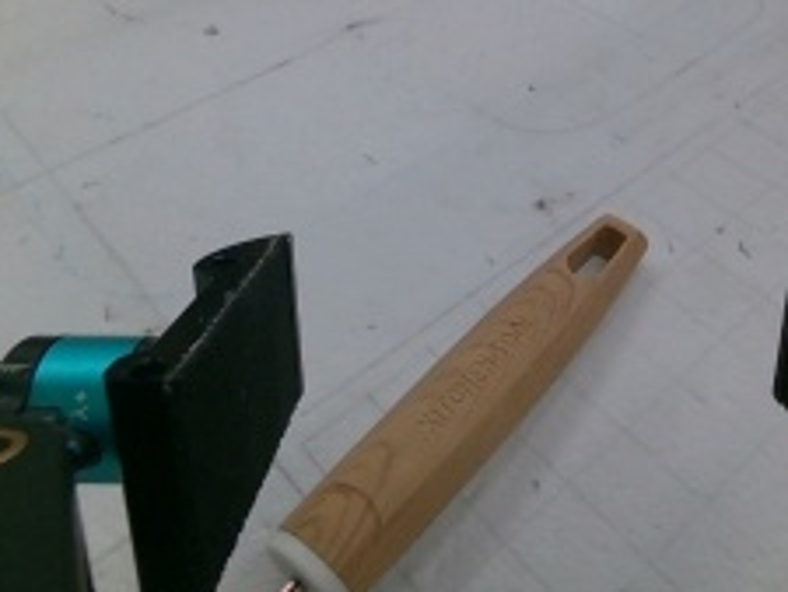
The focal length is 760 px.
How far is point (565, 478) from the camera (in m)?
0.170
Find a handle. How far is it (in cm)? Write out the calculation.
Location: (478, 397)
Endpoints: (430, 372), (505, 440)
Size in pixels = sqrt((505 - 430)^2 + (440 - 372)^2) = 101 px
True size: about 2.2 cm
Distance = focal length * true size / size in pixels = 760 * 2.2 / 101 = 16.6 cm
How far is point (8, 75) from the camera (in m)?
0.272
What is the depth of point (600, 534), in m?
0.162
